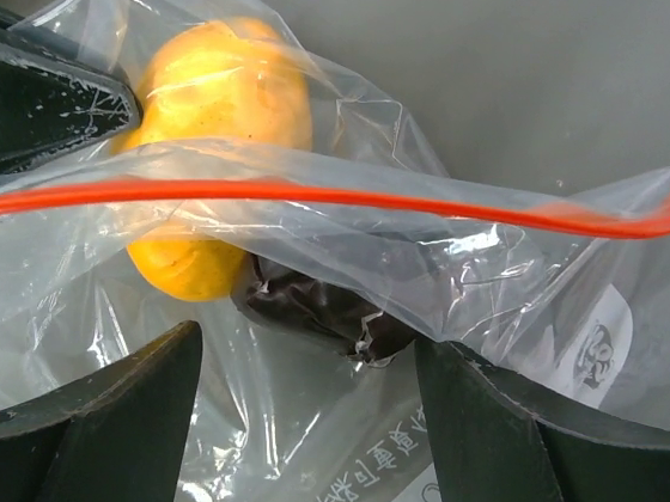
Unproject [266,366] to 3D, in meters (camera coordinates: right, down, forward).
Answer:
(-0.026, 0.044, 0.175)

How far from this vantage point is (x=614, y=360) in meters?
0.137

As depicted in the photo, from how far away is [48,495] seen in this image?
5.9 cm

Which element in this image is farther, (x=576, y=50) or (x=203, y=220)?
(x=576, y=50)

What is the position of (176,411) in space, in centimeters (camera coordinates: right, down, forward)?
(-4.0, 4.1, 11.6)

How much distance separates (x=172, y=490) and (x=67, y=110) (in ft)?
0.336

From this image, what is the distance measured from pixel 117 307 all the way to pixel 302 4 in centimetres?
14.6

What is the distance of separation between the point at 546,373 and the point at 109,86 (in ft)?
0.483

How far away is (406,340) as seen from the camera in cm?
13.9

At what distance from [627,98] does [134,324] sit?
0.197 metres

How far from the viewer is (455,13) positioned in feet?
0.548

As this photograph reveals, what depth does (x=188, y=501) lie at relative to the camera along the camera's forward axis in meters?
0.181

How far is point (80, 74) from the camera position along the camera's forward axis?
0.118m

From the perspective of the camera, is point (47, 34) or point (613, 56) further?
point (613, 56)

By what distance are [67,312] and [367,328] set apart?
0.144m

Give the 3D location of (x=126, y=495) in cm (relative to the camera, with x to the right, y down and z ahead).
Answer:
(-3.9, 4.6, 8.4)

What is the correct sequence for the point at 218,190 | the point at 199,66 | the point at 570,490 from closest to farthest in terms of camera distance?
1. the point at 570,490
2. the point at 218,190
3. the point at 199,66

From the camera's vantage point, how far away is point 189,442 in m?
0.181

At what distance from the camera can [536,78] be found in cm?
15.6

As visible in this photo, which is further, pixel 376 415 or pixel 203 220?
pixel 376 415

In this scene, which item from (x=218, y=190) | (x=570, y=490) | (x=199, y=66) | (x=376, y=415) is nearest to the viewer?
(x=570, y=490)

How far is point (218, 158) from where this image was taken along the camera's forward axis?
12.3 centimetres

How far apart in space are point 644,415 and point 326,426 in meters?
0.099
